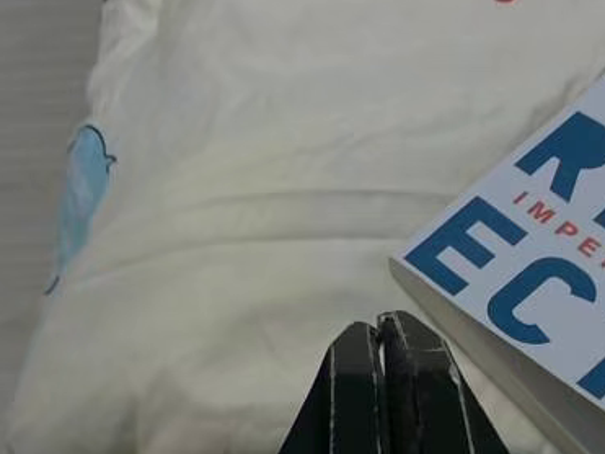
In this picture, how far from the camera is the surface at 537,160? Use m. Approx. 0.251 meters
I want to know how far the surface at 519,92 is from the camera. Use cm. Approx. 27.4 centimeters
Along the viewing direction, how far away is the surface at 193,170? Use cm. Approx. 26.9 centimeters
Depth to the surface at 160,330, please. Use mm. Approx. 243 millimeters
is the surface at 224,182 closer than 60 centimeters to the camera Yes
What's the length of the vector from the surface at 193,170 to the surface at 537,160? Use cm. Approx. 13.3 centimeters
